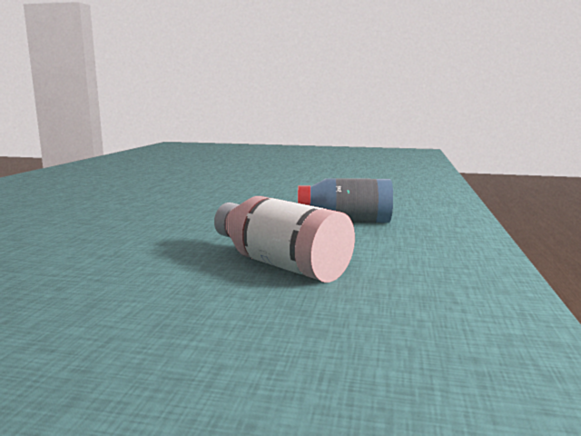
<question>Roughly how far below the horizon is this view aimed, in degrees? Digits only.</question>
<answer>15</answer>
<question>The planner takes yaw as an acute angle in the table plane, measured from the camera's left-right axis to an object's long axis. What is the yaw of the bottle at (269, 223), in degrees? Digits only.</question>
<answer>42</answer>
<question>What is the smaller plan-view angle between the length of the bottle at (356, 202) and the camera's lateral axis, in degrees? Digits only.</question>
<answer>2</answer>
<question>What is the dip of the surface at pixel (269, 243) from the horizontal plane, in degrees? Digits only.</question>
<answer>90</answer>
